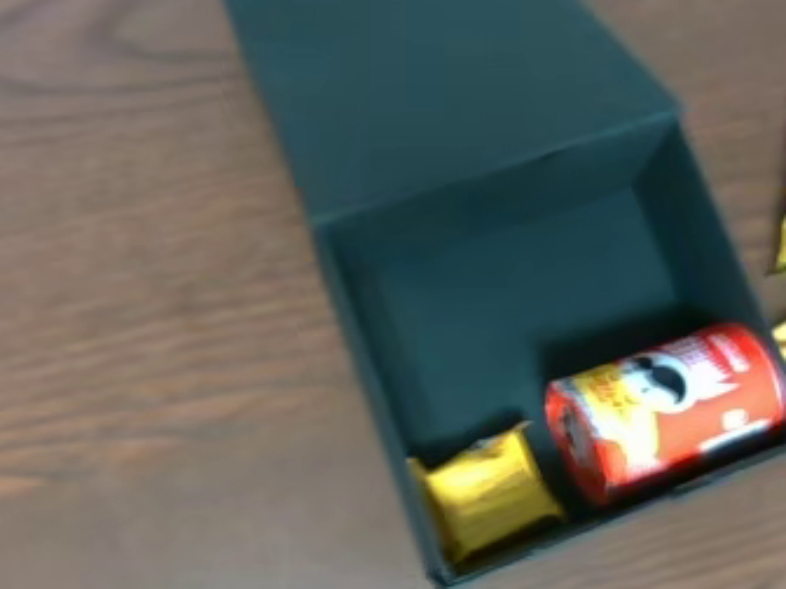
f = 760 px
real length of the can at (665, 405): 0.118 m
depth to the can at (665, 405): 0.370 m
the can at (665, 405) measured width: 0.059 m
